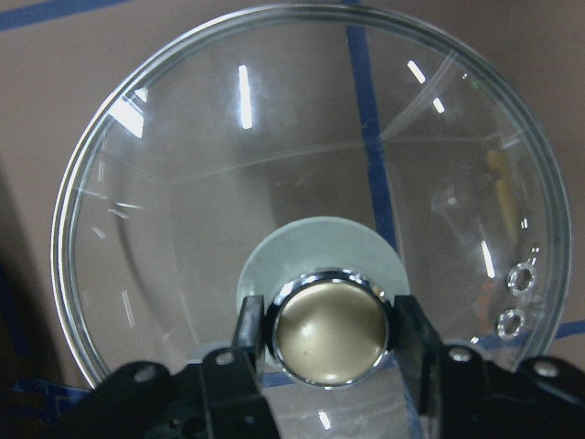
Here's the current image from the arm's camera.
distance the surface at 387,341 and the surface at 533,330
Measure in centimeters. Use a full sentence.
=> Going straight from the surface at 387,341 to the surface at 533,330 covers 11.6 cm.
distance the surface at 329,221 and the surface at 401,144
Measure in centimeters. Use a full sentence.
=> Going straight from the surface at 329,221 to the surface at 401,144 covers 9.7 cm.
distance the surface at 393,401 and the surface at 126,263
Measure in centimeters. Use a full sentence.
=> Going straight from the surface at 393,401 to the surface at 126,263 covers 17.4 cm.
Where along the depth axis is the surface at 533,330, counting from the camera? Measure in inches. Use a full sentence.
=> The distance from the camera to the surface at 533,330 is 8.4 in.
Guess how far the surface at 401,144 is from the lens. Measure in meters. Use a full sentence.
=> The distance between the lens and the surface at 401,144 is 0.236 m.
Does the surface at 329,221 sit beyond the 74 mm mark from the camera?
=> yep
